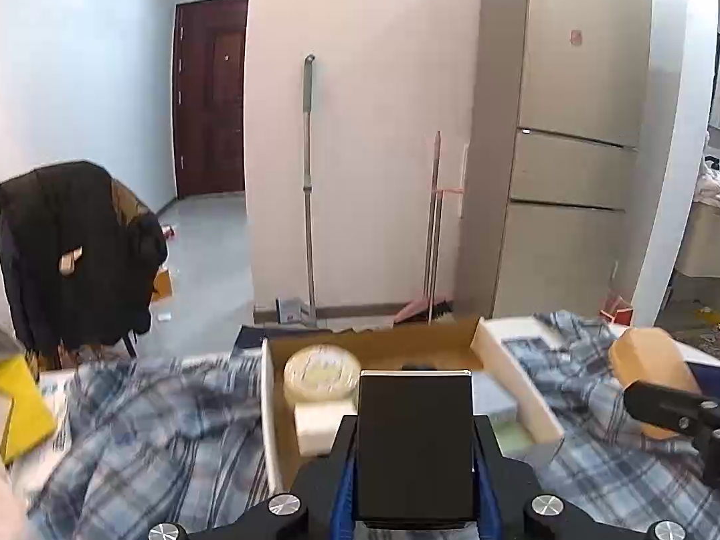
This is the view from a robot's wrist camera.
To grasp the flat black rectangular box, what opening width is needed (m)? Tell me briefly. It's about 0.029 m across.
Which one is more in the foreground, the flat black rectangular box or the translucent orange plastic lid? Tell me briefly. Going with the flat black rectangular box.
